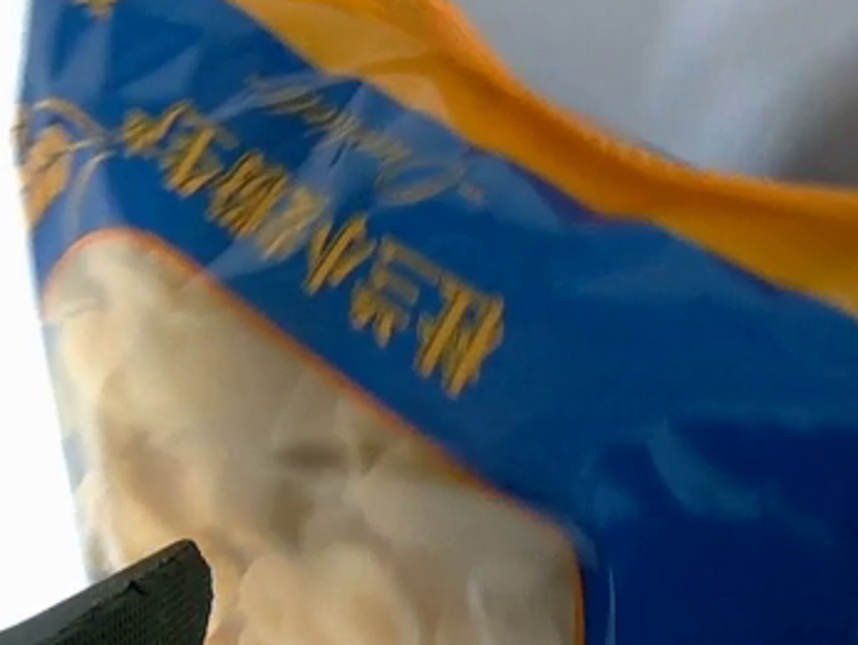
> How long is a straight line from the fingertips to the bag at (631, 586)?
4.9cm.
